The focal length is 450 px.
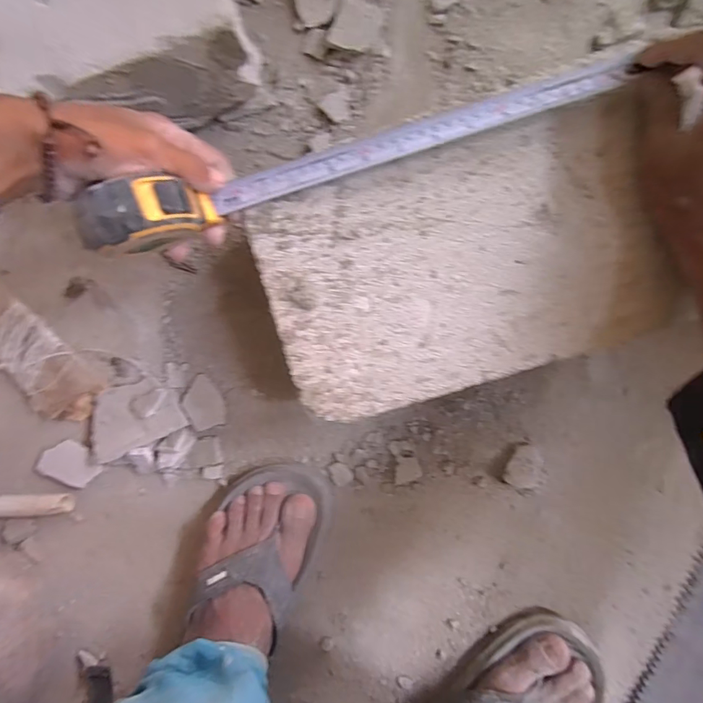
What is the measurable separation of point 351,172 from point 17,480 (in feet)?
1.628

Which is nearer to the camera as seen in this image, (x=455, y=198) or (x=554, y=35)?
(x=455, y=198)

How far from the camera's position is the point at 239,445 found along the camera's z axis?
0.476m

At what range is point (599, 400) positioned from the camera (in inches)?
16.78

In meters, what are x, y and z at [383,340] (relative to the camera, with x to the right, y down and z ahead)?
(0.024, -0.009, 0.341)

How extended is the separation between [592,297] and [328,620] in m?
0.400

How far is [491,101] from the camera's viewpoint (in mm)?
320

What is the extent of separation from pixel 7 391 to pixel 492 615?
0.572m

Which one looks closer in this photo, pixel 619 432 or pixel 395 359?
pixel 395 359

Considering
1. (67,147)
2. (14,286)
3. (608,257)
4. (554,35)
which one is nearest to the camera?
(67,147)

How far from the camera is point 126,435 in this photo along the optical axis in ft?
1.530

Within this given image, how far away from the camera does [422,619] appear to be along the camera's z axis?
0.457 metres

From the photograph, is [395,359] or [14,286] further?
[14,286]

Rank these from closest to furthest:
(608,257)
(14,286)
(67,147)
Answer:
(67,147)
(608,257)
(14,286)

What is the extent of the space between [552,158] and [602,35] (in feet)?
0.617

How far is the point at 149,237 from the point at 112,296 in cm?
22.1

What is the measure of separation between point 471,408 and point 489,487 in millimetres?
79

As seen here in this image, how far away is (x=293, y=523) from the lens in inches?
17.59

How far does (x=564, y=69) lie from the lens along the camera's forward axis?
1.054ft

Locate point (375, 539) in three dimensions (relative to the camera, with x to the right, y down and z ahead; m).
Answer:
(0.024, 0.192, 0.461)

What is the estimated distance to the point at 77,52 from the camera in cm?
34.9

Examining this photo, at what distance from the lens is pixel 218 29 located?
1.102 ft

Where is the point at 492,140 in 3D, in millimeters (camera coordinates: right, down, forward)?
(102, -153, 327)
